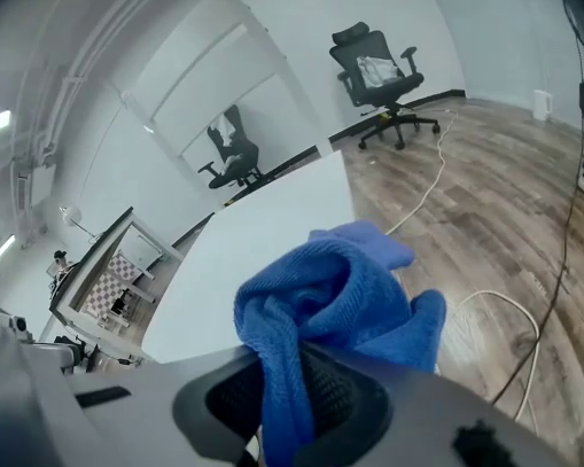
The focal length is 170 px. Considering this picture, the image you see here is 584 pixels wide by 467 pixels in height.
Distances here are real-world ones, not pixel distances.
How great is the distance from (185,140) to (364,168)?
113.1 centimetres

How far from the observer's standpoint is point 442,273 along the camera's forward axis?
43.4cm

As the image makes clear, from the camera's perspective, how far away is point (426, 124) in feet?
4.009

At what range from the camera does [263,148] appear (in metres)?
2.076

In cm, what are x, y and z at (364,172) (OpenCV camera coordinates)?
(48.6, -41.8, 111.4)

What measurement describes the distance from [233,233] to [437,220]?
72.6cm

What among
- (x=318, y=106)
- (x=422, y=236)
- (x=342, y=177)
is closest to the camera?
(x=342, y=177)

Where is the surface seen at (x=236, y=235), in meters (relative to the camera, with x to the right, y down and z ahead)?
(-0.101, 0.003, 0.309)

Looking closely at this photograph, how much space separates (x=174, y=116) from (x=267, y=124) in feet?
3.773

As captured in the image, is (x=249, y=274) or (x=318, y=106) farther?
(x=318, y=106)

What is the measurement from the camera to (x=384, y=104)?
1.160 meters

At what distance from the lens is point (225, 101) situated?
0.299 m

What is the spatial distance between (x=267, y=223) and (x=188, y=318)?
191 millimetres

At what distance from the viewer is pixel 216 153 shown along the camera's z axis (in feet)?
6.639

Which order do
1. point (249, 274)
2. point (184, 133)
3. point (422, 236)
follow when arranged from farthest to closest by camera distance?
point (422, 236)
point (184, 133)
point (249, 274)

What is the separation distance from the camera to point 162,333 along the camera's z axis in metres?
0.220

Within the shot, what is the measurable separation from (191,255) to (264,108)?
206.7 centimetres

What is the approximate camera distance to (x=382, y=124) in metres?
1.290

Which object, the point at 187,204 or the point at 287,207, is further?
the point at 187,204

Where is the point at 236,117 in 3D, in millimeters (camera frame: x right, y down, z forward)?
(-573, -1247, 1656)

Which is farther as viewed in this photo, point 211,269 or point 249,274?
point 211,269

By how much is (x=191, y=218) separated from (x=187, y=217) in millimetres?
59

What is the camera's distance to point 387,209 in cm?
75.8
